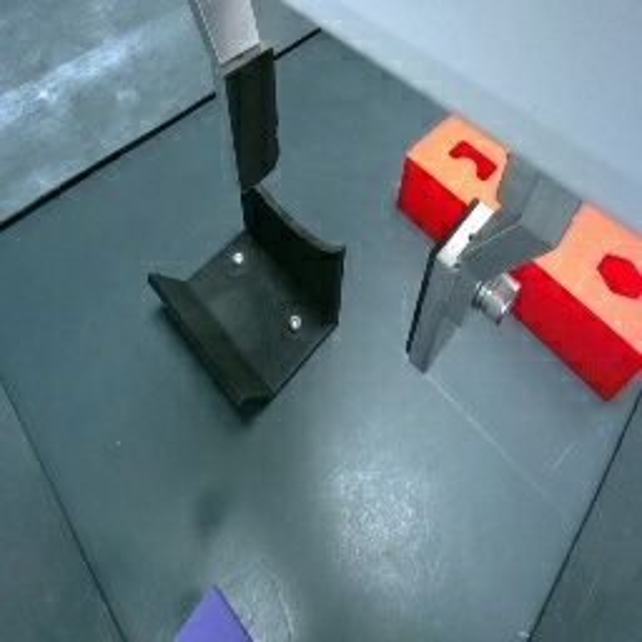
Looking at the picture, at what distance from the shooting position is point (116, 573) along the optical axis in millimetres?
255

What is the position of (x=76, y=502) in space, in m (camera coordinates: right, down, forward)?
(-0.168, 0.097, 0.274)

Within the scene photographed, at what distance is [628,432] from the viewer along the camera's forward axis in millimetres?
295

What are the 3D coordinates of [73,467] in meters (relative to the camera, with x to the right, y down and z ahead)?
(-0.176, 0.081, 0.285)

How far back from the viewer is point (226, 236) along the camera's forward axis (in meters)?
0.39

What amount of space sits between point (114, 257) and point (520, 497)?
380 millimetres

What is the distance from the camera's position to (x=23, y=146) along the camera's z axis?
1.274ft

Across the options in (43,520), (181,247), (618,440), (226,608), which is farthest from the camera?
(181,247)

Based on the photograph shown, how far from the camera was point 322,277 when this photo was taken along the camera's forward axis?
0.32 meters

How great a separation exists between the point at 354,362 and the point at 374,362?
0.02 meters

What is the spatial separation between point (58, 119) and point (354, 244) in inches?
12.66

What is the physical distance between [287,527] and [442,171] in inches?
10.52

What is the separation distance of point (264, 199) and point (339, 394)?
137mm

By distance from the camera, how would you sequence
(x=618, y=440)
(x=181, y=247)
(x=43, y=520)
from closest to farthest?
(x=43, y=520) < (x=618, y=440) < (x=181, y=247)

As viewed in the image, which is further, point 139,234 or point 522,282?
point 139,234

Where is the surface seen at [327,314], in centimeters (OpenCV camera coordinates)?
(1.2, -0.4, 33.6)

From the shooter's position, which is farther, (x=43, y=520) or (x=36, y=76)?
(x=36, y=76)

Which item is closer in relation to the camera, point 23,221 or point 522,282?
point 522,282

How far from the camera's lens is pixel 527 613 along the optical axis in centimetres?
24.9

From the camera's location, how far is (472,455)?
0.29 m

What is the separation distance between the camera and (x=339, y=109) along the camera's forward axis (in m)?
0.48

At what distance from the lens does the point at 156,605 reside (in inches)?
9.75

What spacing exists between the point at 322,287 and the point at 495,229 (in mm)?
229
